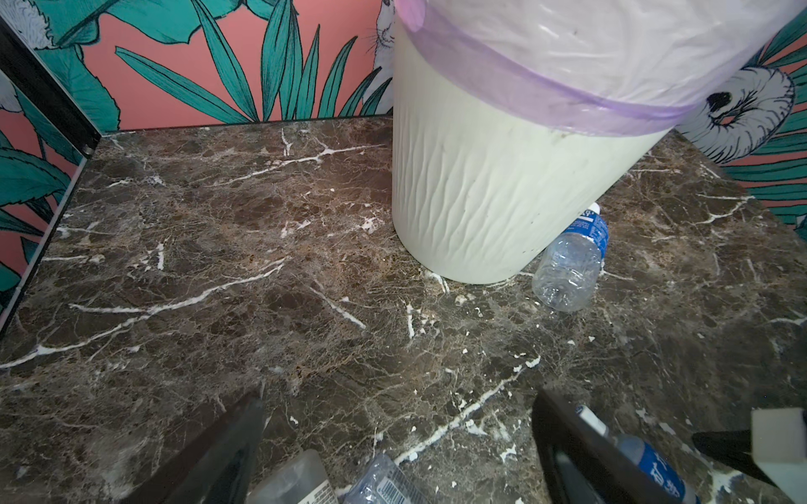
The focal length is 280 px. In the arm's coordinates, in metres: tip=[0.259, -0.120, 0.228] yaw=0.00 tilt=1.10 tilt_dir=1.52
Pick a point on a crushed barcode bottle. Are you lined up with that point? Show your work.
Crushed barcode bottle: pixel (564, 280)
Spot straight below the gripper: (370, 445)
Offset right in the image ≈ 0.212 m
Offset up in the image ≈ 0.143 m
Image right, in the arm's axes = (cos(yaw), sin(yaw)) = (cos(0.00), sin(0.00)) = (1.000, 0.000)
Image up, in the arm's axes = (-sin(yaw), cos(yaw)) = (0.000, 1.000)
Move = offset right × image right + offset up × image up = 0.212 × (1.000, 0.000) + 0.143 × (0.000, 1.000) = (0.212, 0.143) m
Target = tip + move = (0.259, -0.120) + (0.212, 0.143) = (0.471, 0.023) m
Distance to move = √(0.212² + 0.143²) = 0.256 m
Lined up (within 0.02 m)? 0.256 ≥ 0.02, so no
